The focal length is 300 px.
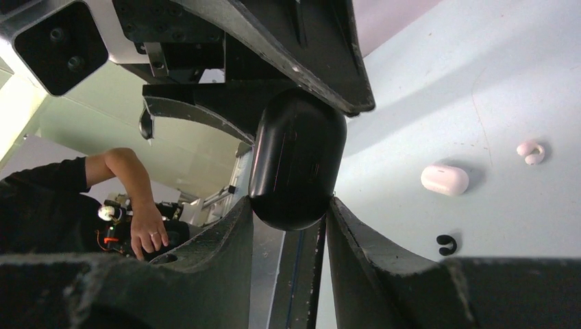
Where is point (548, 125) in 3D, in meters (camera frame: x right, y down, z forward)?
(0.301, -0.048, 0.344)

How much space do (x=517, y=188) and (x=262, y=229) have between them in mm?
591

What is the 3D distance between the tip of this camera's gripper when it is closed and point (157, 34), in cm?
11.4

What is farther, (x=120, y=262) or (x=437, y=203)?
(x=437, y=203)

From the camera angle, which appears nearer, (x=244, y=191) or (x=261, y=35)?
(x=261, y=35)

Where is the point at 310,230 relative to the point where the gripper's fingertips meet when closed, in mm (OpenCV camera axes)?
(37, 120, 476)

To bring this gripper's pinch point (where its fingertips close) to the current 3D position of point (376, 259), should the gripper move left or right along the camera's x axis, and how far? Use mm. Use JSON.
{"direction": "right", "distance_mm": 20}

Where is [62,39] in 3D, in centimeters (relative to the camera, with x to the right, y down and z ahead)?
(-11.7, -6.4, 14.7)

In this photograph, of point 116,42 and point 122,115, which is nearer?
point 116,42

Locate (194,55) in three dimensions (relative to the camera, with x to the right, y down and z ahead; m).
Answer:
(-0.062, -0.070, 0.187)

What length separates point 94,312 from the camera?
3.1cm

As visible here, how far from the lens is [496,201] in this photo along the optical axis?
1.166ft

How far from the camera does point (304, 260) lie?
0.599 m

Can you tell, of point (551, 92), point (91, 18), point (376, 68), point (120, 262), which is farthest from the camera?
point (376, 68)

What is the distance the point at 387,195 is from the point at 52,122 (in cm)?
242.1

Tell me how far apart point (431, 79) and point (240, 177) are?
753mm

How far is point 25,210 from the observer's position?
782mm

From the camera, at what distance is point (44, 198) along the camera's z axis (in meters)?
0.810

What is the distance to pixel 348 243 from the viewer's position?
85 mm

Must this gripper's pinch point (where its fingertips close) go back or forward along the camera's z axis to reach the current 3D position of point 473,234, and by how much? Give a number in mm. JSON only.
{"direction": "forward", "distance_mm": 211}

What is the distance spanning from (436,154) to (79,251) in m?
0.920

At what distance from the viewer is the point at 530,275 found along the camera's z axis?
0.033m

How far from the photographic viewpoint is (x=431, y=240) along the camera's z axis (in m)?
0.402

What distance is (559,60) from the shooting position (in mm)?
364

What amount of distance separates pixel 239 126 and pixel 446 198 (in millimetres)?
344

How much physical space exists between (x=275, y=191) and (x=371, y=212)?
0.414m

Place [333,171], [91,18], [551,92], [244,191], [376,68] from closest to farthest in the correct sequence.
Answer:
[333,171]
[91,18]
[551,92]
[376,68]
[244,191]
